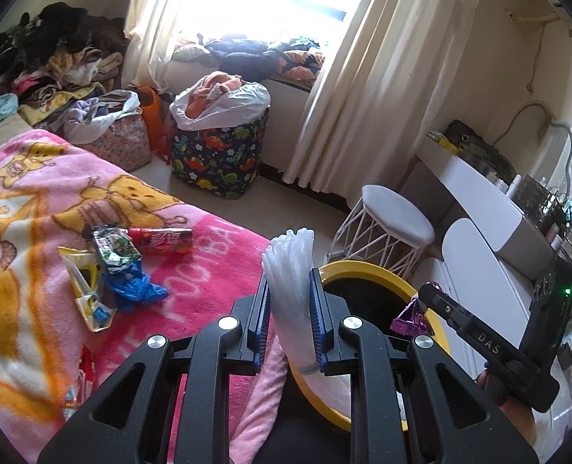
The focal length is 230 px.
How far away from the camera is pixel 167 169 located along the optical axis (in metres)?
1.286

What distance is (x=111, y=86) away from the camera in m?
1.058

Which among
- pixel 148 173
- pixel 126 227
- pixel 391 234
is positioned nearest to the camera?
pixel 126 227

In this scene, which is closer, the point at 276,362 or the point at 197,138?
the point at 276,362

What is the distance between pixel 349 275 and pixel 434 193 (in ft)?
4.262

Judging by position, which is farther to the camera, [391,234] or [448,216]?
[448,216]

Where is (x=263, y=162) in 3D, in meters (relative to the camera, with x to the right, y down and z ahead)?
(-0.143, -0.450, 1.465)

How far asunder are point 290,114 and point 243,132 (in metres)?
0.392

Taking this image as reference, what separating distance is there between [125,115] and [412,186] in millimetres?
1753

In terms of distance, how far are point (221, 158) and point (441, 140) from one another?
45.98 inches

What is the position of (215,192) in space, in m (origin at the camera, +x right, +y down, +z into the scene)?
(-0.387, -0.213, 1.223)

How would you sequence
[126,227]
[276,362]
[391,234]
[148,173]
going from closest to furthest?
[276,362], [126,227], [391,234], [148,173]

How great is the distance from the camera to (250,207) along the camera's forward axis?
4.193ft

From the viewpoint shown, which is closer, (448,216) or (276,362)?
(276,362)

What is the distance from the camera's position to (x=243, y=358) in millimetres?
65

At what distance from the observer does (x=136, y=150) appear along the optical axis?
1.118m

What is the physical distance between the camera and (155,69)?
111.4 centimetres

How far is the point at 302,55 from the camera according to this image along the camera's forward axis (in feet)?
3.616

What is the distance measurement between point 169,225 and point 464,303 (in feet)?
2.443

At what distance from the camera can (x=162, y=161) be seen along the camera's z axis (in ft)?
4.392

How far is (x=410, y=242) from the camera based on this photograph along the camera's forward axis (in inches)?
28.93

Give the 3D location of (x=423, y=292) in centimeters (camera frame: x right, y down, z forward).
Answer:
(13.1, 5.9, 19.1)

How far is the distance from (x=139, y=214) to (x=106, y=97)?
1.312 m
